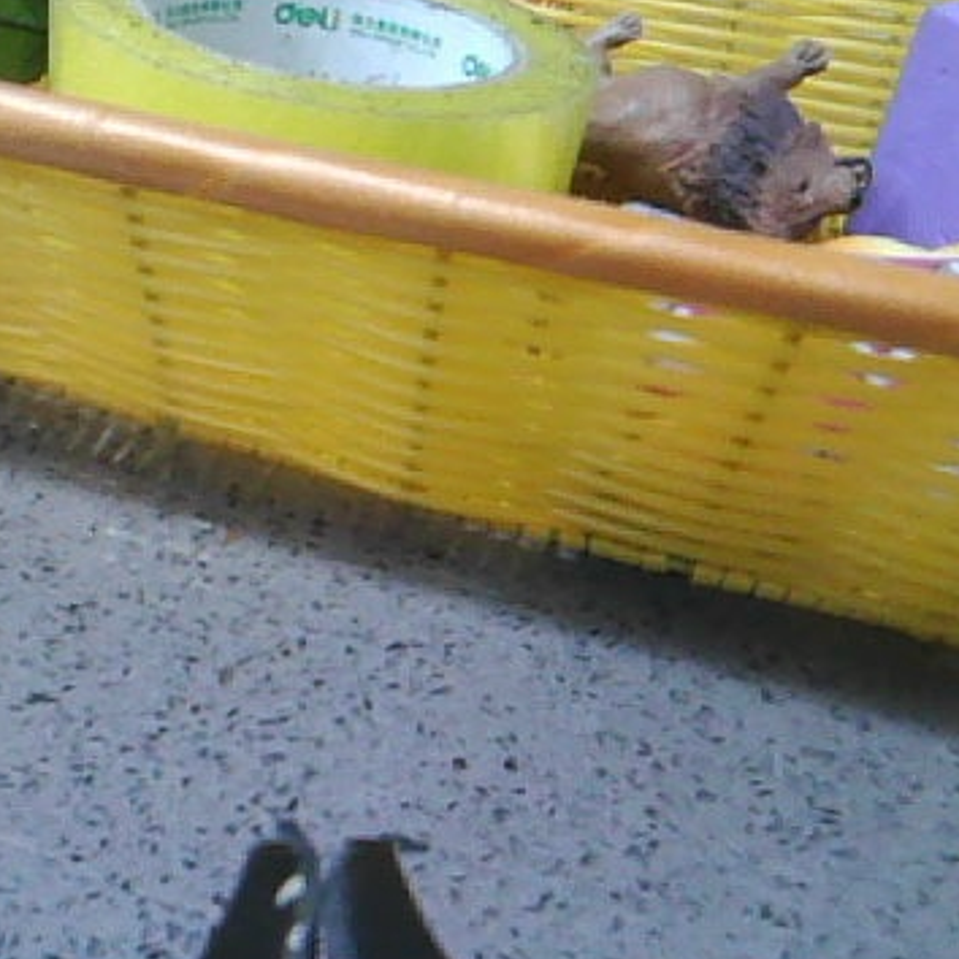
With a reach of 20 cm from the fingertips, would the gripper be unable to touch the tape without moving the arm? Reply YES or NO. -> YES.
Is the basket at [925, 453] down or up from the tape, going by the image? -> down
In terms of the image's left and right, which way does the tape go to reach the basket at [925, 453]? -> right
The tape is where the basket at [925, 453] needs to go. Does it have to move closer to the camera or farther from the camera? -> farther
